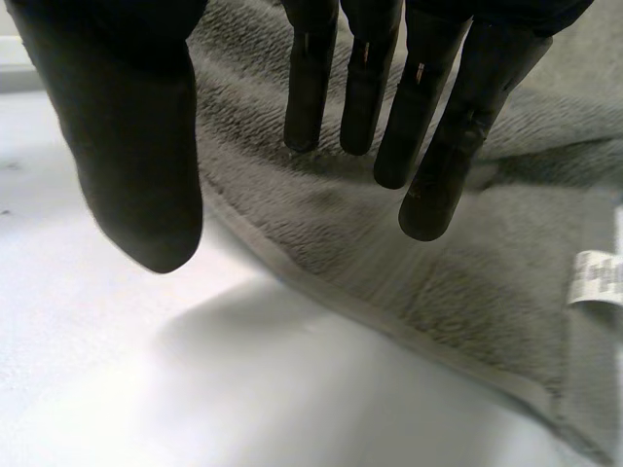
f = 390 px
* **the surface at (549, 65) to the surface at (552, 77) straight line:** 18mm
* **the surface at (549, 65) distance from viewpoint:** 573mm
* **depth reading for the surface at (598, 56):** 531mm
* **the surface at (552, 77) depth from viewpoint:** 576mm
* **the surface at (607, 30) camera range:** 515mm
